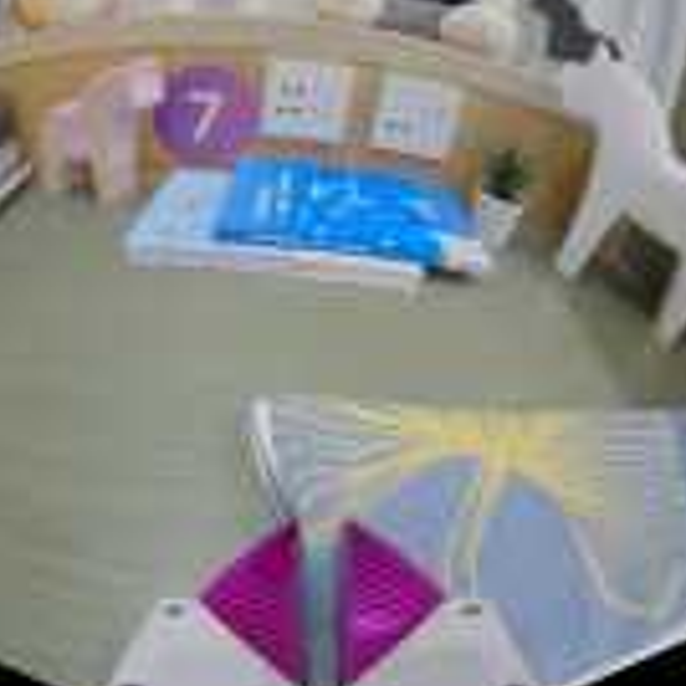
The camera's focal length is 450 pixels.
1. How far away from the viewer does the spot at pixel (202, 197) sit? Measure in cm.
40.7
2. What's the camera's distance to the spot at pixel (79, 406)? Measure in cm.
22.4
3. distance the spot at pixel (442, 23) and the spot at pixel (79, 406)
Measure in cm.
52.2
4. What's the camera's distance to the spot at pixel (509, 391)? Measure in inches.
11.8
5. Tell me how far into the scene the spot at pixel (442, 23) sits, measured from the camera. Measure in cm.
40.9
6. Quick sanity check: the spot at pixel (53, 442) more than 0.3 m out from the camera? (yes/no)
No.
